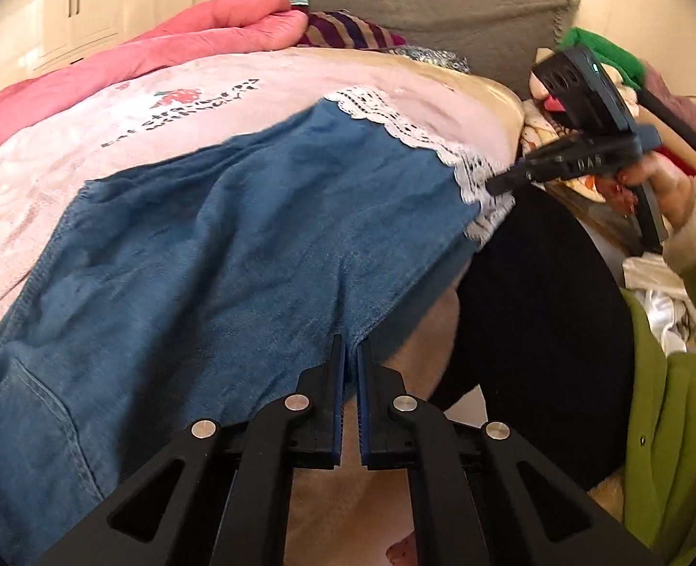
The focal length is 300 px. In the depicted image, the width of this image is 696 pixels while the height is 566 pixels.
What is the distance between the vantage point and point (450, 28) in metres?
0.86

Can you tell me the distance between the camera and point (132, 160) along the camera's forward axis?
0.23 m

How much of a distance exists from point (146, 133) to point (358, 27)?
106.6cm

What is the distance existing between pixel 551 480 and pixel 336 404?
6.0cm

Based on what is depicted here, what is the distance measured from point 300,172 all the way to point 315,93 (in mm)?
270

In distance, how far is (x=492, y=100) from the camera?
1.859 ft

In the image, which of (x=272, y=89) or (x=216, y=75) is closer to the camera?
(x=272, y=89)

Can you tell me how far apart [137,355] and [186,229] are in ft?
0.24

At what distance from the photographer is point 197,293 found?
0.12m

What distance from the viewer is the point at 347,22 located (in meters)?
0.86

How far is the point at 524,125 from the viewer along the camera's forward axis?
0.67m

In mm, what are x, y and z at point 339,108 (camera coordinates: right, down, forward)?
(-8, -162, 242)

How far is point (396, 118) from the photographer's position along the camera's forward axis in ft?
0.83

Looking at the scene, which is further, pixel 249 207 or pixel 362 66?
pixel 362 66

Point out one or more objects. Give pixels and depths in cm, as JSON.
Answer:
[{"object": "blue pants", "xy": [234, 236], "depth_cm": 14.3}]

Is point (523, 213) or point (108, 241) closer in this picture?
point (108, 241)

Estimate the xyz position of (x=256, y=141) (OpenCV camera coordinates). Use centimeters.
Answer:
(-7.0, -10.8, 20.2)

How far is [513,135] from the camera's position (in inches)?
20.05
